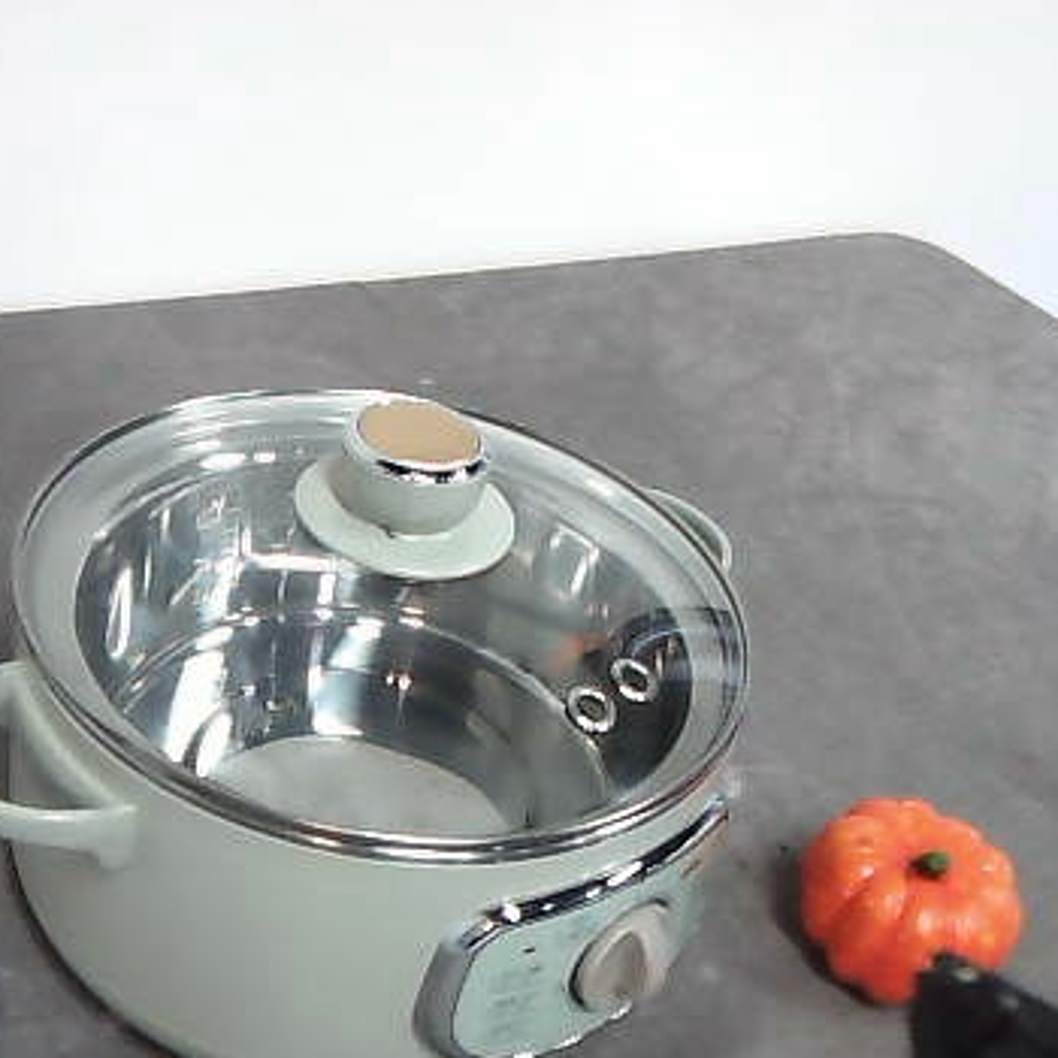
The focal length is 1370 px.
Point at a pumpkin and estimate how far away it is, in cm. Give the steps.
Pixel: (905, 884)
Opposite edges: (805, 928), (1008, 858)
Size in the image = √((1008 − 805)² + (928 − 858)²) = 215 px
Physical size ≈ 7.9 cm
Distance from the camera = focal length × physical size / size in the image = 1370 × 7.9 / 215 = 50.3 cm
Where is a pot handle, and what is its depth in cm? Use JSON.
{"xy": [80, 829], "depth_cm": 37.6}
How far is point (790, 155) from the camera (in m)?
1.085
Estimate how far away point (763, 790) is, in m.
0.616
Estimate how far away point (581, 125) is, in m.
0.962
